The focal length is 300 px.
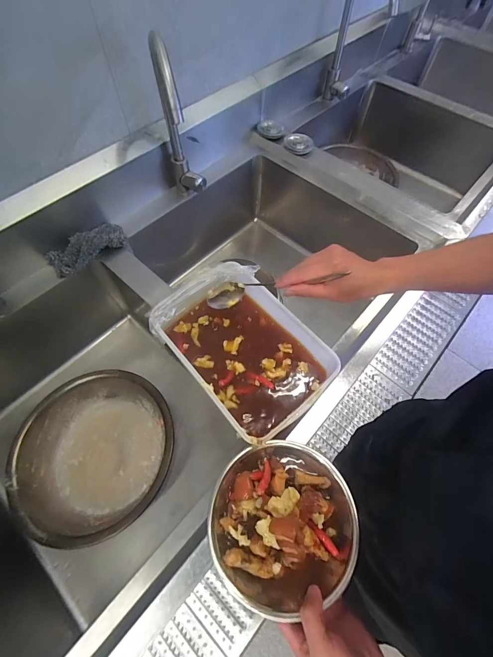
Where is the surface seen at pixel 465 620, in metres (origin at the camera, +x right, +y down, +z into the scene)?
(0.168, 0.224, 0.232)

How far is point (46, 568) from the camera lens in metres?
0.624

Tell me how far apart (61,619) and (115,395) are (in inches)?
16.58

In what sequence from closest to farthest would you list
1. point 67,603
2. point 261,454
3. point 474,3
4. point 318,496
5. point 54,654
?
point 318,496 → point 261,454 → point 54,654 → point 67,603 → point 474,3

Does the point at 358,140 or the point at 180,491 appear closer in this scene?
the point at 180,491

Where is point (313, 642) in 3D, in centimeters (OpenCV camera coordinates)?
(6.9, 32.2, 31.1)

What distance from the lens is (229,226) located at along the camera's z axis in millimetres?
1097

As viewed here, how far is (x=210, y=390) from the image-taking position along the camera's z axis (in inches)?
17.98

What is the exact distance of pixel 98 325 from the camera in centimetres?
88.9

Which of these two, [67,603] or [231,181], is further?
[231,181]

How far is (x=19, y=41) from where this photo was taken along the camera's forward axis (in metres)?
0.483

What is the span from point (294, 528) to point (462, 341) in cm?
156.0

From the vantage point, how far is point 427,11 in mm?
1218

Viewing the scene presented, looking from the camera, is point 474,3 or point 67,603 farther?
point 474,3

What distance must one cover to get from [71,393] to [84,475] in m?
0.191

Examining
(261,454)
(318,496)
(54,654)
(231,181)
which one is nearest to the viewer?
(318,496)

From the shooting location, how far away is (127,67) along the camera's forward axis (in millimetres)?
576

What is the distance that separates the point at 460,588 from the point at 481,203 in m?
0.900

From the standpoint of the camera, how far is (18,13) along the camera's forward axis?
0.466 m

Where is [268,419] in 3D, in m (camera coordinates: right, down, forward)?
(0.035, 0.148, 0.491)

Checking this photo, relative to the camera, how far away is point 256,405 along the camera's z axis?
0.503m

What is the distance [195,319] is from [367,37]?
3.990 ft

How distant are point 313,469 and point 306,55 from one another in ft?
3.661
